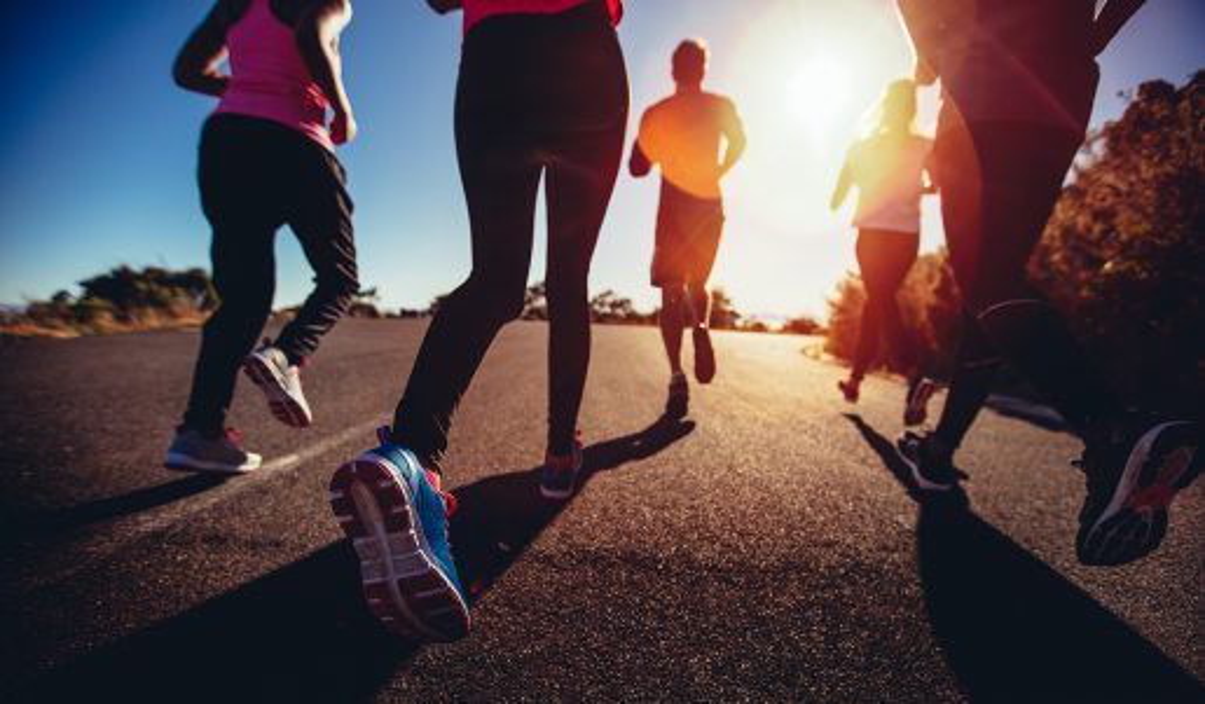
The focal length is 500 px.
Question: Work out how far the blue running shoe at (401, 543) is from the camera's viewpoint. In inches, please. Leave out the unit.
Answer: 25.6

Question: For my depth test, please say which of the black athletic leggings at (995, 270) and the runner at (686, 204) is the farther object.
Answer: runner

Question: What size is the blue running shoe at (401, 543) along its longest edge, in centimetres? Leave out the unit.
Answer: 28.3

